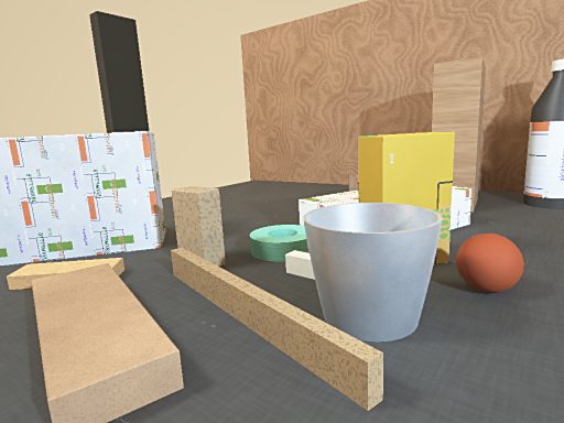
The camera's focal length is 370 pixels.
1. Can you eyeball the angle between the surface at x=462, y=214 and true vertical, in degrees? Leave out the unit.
0
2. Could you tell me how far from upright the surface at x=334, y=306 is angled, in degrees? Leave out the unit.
11
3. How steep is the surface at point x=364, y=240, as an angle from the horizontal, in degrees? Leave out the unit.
84
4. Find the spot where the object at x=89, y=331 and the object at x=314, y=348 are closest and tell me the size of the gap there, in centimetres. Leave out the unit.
5.0
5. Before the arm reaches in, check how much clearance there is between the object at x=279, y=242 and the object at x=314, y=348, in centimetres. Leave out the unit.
6.9
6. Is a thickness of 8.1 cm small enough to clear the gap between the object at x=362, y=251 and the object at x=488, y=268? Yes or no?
No.
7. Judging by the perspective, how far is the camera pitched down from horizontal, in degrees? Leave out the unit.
12
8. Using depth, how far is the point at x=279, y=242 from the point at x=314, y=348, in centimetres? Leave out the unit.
17.2
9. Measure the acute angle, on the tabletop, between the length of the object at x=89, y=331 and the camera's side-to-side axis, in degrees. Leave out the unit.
54
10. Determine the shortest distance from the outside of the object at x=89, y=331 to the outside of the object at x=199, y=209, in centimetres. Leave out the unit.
6.7
